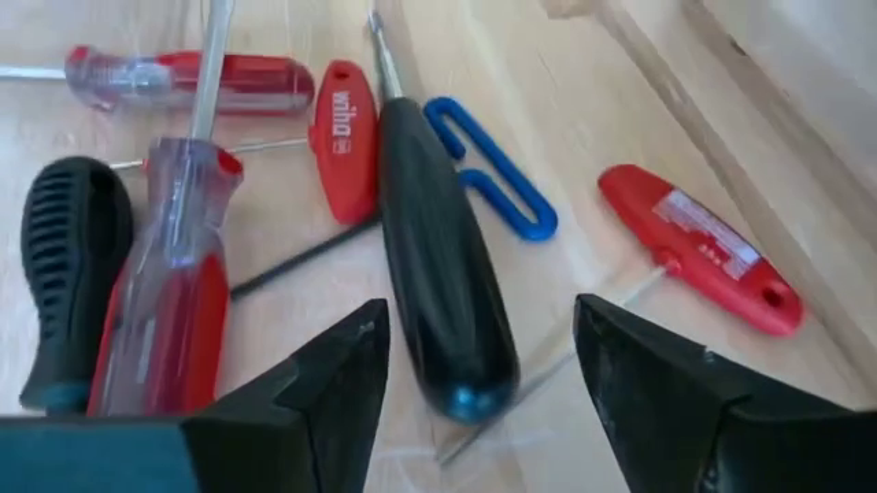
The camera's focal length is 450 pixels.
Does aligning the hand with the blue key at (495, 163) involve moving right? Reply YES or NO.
YES.
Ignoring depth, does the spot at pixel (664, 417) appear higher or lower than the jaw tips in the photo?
Lower.
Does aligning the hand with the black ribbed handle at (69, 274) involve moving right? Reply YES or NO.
NO.
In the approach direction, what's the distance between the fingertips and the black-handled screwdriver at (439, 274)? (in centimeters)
Around 1.2 centimeters.
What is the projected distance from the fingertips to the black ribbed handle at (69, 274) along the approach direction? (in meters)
Around 0.020 meters.
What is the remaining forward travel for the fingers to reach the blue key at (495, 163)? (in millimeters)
Around 80 millimeters.
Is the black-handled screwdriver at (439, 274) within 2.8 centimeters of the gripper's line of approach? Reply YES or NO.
YES.
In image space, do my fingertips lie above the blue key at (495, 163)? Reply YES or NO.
NO.
